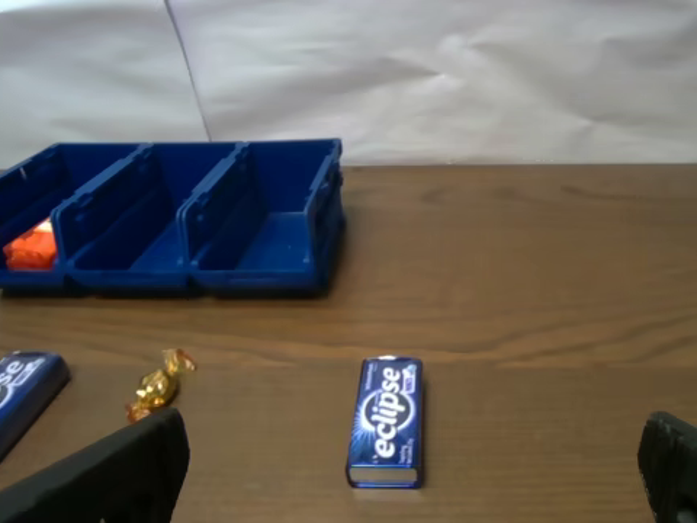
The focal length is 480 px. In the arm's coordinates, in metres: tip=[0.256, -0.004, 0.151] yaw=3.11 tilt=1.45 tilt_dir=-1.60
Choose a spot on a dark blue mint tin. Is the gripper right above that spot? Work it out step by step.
Dark blue mint tin: at (384, 459)
Where the gripper would land: below the image
Offset right in the image ≈ -0.024 m
Offset up in the image ≈ 0.080 m
Image right, in the arm's axes = (cos(yaw), sin(yaw)) = (cos(3.11), sin(3.11)) = (-1.000, 0.032)
Image up, in the arm's axes = (-sin(yaw), cos(yaw)) = (-0.032, -1.000)
Move = offset right × image right + offset up × image up = -0.024 × (-1.000, 0.032) + 0.080 × (-0.032, -1.000) = (0.021, -0.081) m
New position = tip + move = (0.256, -0.004) + (0.021, -0.081) = (0.277, -0.085) m
Length of the move = √(0.021² + (-0.081)²) = 0.084 m
Lined up (within 0.02 m)? 0.084 ≥ 0.02, so no
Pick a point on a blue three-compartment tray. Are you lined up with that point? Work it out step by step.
Blue three-compartment tray: at (180, 217)
Where the gripper would land: below the image
Offset right in the image ≈ -0.187 m
Offset up in the image ≈ 0.244 m
Image right, in the arm's axes = (cos(yaw), sin(yaw)) = (cos(3.11), sin(3.11)) = (-1.000, 0.032)
Image up, in the arm's axes = (-sin(yaw), cos(yaw)) = (-0.032, -1.000)
Move = offset right × image right + offset up × image up = -0.187 × (-1.000, 0.032) + 0.244 × (-0.032, -1.000) = (0.179, -0.250) m
New position = tip + move = (0.256, -0.004) + (0.179, -0.250) = (0.435, -0.254) m
Length of the move = √(0.179² + (-0.250)²) = 0.307 m
Lined up (within 0.02 m)? 0.307 ≥ 0.02, so no
